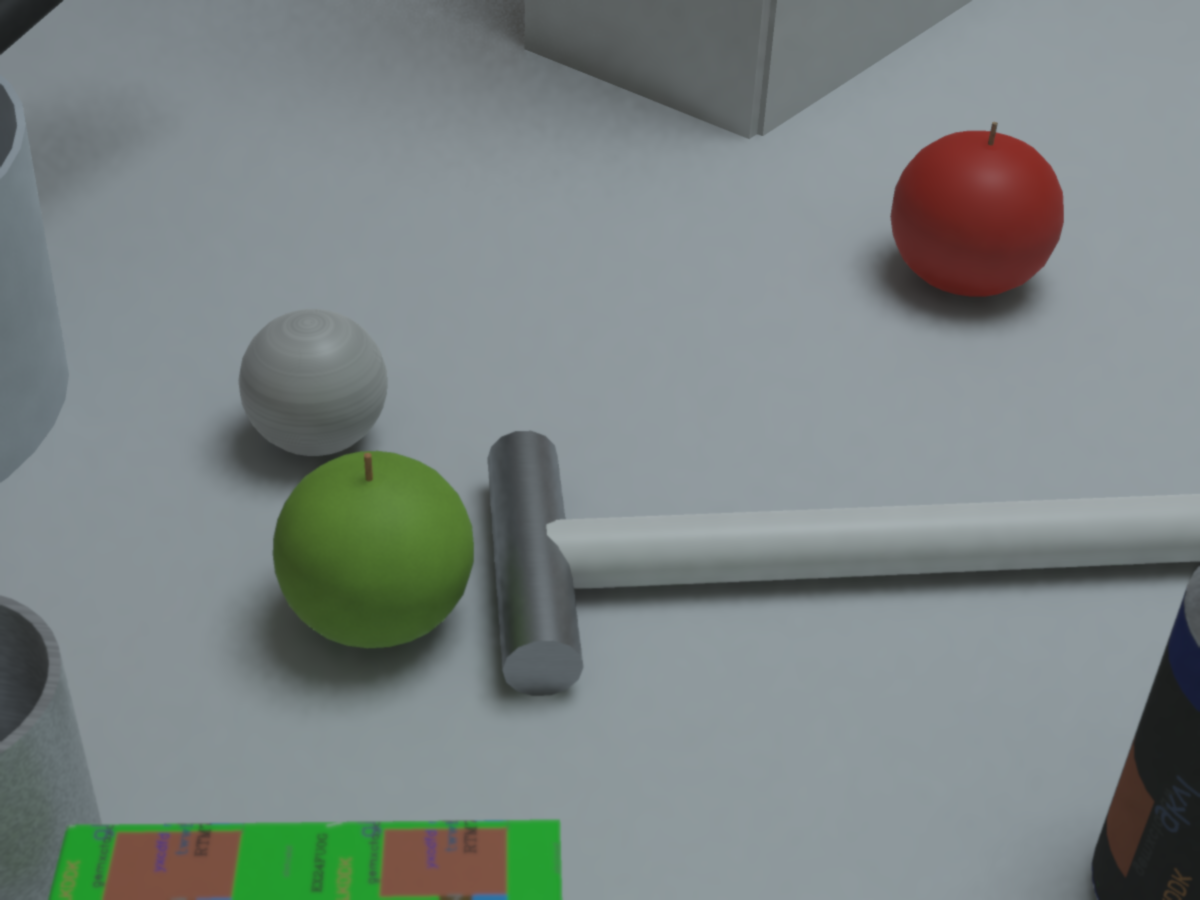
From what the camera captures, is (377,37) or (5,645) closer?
(5,645)

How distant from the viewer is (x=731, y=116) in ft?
2.855

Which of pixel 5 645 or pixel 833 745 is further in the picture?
pixel 833 745

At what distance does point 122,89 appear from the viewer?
0.889m

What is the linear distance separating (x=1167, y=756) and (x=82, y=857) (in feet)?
0.937

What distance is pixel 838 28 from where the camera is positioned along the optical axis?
0.889 metres

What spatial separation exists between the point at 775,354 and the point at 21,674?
361 mm

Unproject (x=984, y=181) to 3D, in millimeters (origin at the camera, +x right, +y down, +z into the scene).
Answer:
(164, -114, 718)

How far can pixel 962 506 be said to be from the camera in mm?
614

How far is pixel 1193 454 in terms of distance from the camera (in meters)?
0.681

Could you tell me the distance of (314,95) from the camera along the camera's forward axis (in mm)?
891

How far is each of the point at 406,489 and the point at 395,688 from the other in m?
0.069

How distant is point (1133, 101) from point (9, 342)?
0.605 metres

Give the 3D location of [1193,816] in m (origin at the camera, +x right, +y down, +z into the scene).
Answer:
(0.159, 0.098, 0.453)

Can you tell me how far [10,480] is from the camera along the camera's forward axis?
0.645 metres

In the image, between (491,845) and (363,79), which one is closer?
(491,845)

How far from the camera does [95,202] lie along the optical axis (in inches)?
31.56
